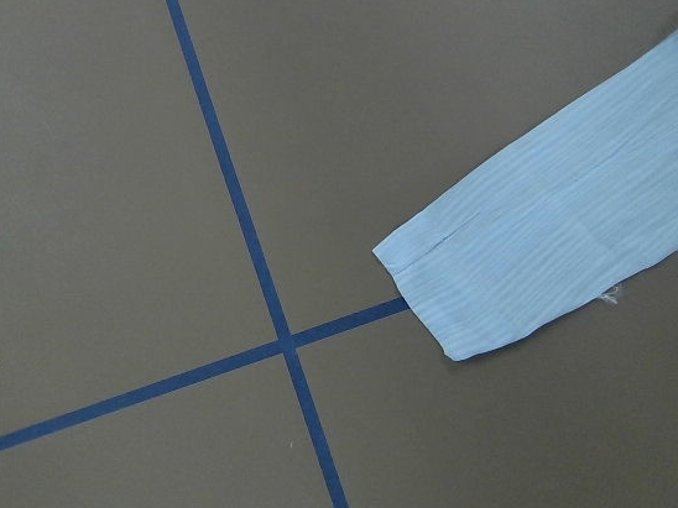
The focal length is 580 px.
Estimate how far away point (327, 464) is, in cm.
41.0
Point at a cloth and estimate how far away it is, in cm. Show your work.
Location: (569, 211)
Edges: (522, 138), (619, 281)
Size in pixels = √((619 − 522)² + (281 − 138)²) = 173 px
Real size ≈ 12.2 cm
Distance = focal length × real size / size in pixels = 580 × 12.2 / 173 = 40.9 cm
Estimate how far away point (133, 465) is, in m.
0.426
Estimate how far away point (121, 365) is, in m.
0.439
